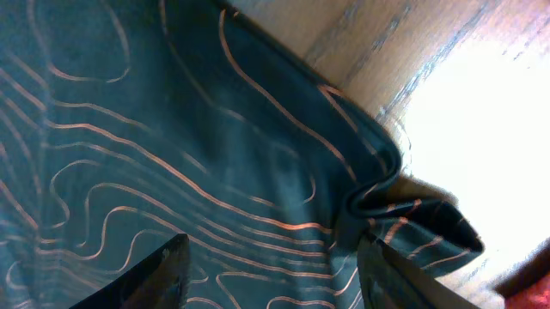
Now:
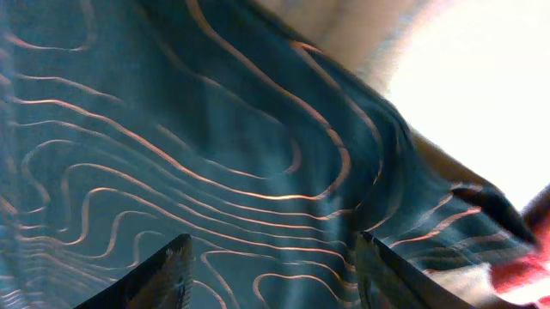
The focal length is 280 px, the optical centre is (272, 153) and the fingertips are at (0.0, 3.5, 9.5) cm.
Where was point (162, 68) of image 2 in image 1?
[190, 100]
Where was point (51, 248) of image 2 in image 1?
[68, 261]
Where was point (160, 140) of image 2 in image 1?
[183, 165]
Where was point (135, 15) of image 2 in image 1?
[168, 52]
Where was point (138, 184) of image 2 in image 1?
[159, 205]
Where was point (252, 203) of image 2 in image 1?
[270, 230]
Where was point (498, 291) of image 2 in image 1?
out of view
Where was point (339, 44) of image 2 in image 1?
[362, 87]
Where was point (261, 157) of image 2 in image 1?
[279, 186]
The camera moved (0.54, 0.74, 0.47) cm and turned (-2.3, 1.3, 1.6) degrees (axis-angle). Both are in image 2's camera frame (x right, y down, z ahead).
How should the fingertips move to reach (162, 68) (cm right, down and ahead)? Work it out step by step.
In image 1: (190, 100)
Lens distortion: small
With the camera's turn undone = (190, 100) rotated by (2.3, -1.3, -1.6) degrees = (181, 90)
Disparity in y = 90 - 68 = 22 px
Pixels from centre = 90 - 153 = -63 px
Depth = (focal length * move down - pixels from centre * move ahead) / disparity = (280 * 0.74 - (-63) * 0.47) / 22 = (207.2 - (-29.61)) / 22 = 236.81 / 22 = 10.8 cm
Right of the camera = (x - centre x) * depth / focal length = (162 - 272) * 10.8 / 280 = -4.2 cm
Down from the camera = (y - centre y) * depth / focal length = (68 - 153) * 10.8 / 280 = -3.3 cm
Offset = (right, down, depth) - fingertips = (-4.2, -3.3, 10.8) - (0.0, 3.5, 9.5) = (-4.2, -6.8, 1.3) cm
Would closing now pinch that exact spot? no
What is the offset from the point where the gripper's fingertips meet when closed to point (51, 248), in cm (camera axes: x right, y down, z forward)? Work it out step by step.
In image 1: (68, 261)
Lens distortion: small
With the camera's turn undone = (68, 261) rotated by (2.3, -1.3, -1.6) degrees = (64, 256)
Disparity in x = 64 - 51 = 13 px
Pixels from centre = 64 - 272 = -208 px
Depth = (focal length * move right - pixels from centre * move ahead) / disparity = (280 * 0.54 - (-208) * 0.47) / 13 = (151.2 - (-97.76)) / 13 = 248.96 / 13 = 19.2 cm
Right of the camera ≈ -15.3 cm
Down from the camera ≈ 6.6 cm
Offset = (right, down, depth) - fingertips = (-15.3, 6.6, 19.2) - (0.0, 3.5, 9.5) = (-15.3, 3.1, 9.7) cm
Would closing now pinch that exact spot? no
